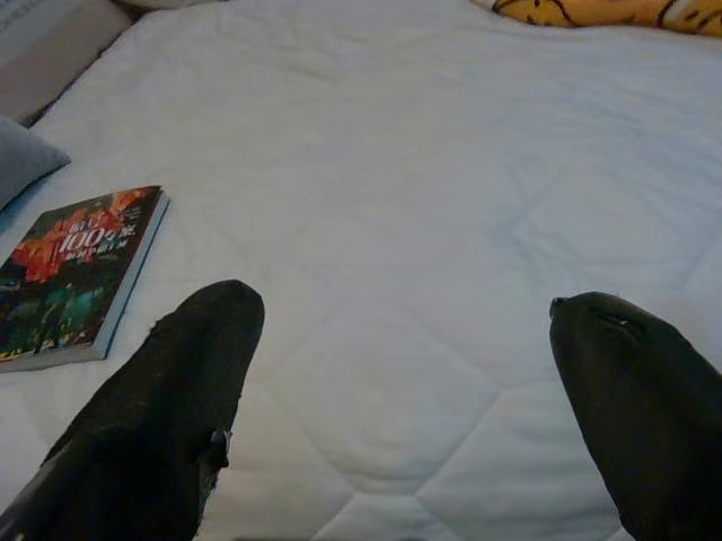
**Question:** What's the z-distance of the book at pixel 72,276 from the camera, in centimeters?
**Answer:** about 39.6 cm

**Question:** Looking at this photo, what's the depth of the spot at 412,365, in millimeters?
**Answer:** about 303 mm

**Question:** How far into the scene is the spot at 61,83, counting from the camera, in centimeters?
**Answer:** about 78.1 cm

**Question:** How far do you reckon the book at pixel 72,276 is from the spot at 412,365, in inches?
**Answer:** about 12.0 in

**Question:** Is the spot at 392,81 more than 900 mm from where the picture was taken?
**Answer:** no

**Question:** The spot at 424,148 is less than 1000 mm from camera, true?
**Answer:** yes

